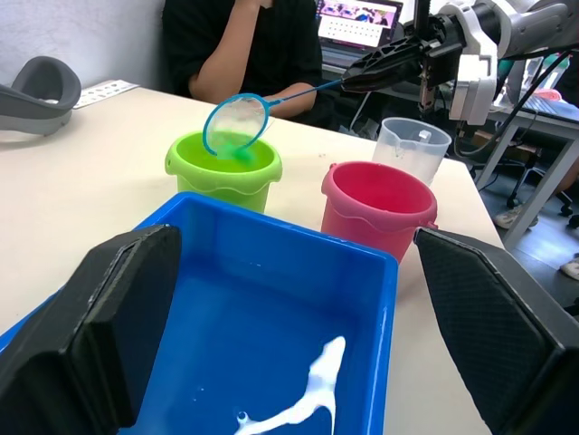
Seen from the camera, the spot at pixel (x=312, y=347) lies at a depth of 26.6 centimeters.
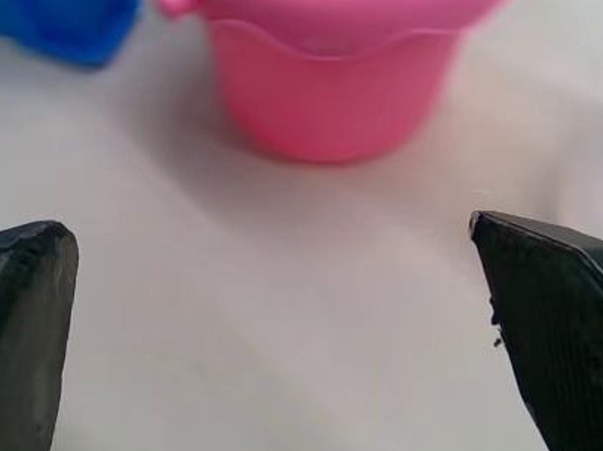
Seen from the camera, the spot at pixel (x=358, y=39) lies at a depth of 17.1 centimeters.
